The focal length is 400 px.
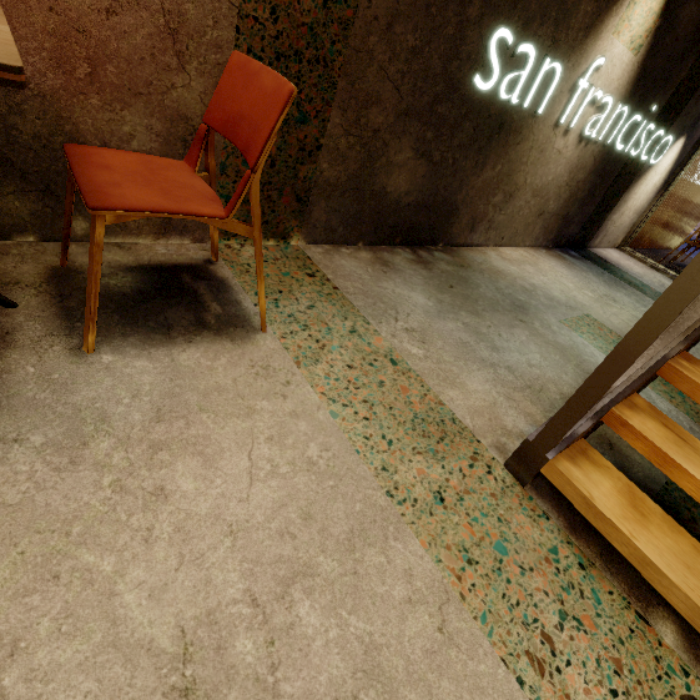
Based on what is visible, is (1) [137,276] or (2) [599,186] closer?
(1) [137,276]

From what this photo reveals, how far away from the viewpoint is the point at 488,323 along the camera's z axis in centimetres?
229

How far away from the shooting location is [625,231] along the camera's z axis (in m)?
5.05

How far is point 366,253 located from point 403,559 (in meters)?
1.86

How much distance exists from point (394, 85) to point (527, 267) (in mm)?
1994

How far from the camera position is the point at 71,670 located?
744mm

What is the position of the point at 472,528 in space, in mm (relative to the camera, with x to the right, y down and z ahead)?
(372, 538, 1204)

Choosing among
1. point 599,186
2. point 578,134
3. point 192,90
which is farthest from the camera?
point 599,186

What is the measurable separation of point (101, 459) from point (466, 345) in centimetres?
160

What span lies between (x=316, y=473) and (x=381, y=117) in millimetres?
1824

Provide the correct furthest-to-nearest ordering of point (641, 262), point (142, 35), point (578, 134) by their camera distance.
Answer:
point (641, 262) → point (578, 134) → point (142, 35)

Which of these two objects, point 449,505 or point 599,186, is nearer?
point 449,505

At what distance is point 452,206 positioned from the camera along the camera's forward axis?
2836 mm

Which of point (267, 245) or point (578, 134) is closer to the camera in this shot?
point (267, 245)

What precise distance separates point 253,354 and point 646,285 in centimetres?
460

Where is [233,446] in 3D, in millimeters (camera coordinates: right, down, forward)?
(-332, 277, 1182)

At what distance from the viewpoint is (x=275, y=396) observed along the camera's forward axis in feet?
4.51

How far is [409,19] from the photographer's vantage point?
5.90 ft

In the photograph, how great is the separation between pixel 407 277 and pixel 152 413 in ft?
5.51

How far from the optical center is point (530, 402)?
1810 mm

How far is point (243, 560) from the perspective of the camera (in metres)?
0.96

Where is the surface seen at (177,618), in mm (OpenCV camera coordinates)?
(-346, 542, 841)

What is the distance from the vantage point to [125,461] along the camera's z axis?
106 centimetres
